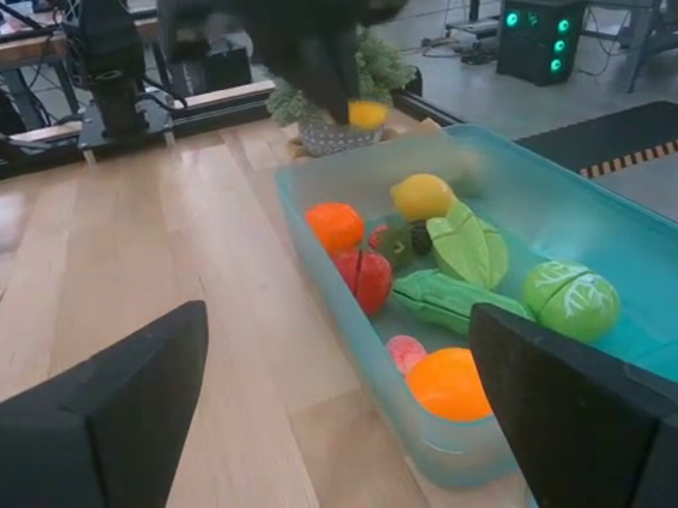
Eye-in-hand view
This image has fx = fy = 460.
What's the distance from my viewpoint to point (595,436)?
~7.2 cm
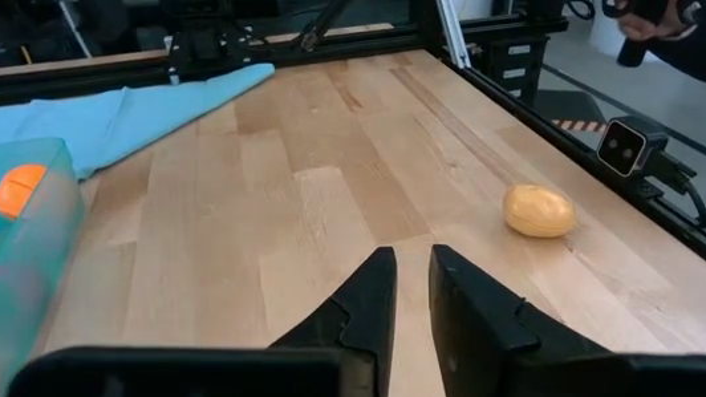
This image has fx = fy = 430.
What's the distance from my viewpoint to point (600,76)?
~281.1 cm
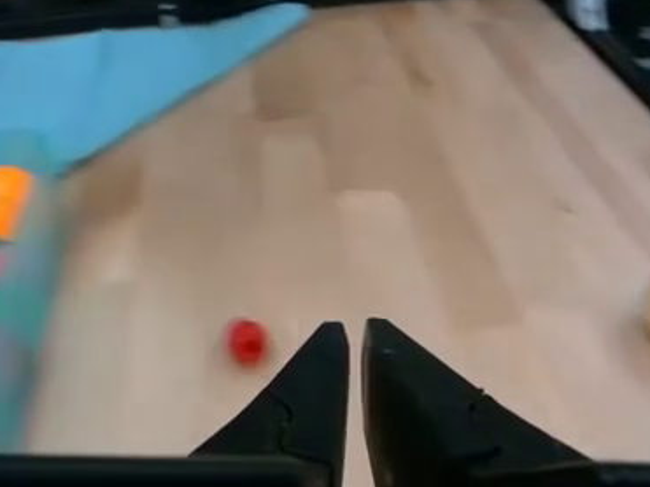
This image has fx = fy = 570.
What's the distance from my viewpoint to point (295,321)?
~33.7 cm
